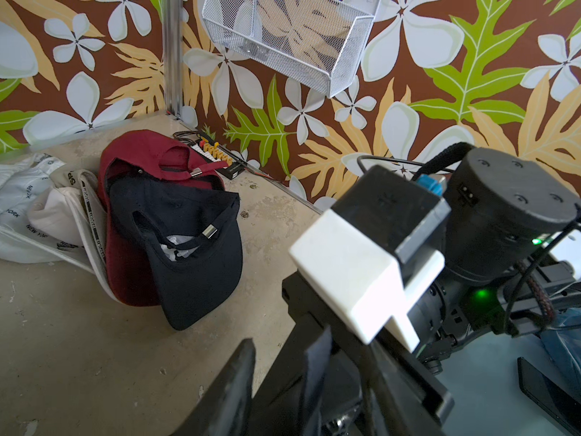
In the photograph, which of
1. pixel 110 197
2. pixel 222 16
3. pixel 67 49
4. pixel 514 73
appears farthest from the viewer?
pixel 222 16

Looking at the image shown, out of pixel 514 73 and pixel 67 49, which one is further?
pixel 67 49

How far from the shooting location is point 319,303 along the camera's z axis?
0.136m

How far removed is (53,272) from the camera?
1.243 ft

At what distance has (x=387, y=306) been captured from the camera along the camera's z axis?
0.075 m

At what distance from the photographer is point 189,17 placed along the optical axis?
24.30 inches

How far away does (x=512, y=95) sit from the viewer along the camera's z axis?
38.3 cm

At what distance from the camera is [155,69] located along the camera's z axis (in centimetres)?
67.4

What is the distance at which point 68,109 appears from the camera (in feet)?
1.827

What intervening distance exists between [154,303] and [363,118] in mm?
504

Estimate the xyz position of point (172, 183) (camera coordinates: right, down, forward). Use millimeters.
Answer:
(-201, -57, 441)

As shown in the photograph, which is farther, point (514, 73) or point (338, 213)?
point (514, 73)

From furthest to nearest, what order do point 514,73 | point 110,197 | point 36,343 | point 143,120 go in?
point 143,120, point 514,73, point 36,343, point 110,197

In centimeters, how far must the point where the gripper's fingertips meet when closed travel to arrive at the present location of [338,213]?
5.4

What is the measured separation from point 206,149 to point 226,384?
62.8 cm

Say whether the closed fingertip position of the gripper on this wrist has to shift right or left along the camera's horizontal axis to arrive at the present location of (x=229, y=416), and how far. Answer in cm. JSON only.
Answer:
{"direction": "left", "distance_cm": 2.5}

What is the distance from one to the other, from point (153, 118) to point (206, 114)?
0.459ft

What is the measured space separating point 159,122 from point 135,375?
0.567m

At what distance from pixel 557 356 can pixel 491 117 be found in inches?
22.11

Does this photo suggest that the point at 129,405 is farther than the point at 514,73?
No

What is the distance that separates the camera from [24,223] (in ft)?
1.222

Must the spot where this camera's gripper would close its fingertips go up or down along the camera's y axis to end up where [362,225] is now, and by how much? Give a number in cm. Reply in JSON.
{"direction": "up", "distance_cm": 4.7}

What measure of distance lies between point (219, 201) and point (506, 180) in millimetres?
411

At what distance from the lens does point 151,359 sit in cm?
34.5

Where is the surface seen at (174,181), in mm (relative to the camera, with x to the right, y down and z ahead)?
(-201, -61, 448)

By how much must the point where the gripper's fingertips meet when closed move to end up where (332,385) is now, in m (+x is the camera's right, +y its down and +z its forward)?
(0.011, 0.022, 0.015)

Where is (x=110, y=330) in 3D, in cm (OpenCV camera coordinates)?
(-24.0, 14.2, 35.3)
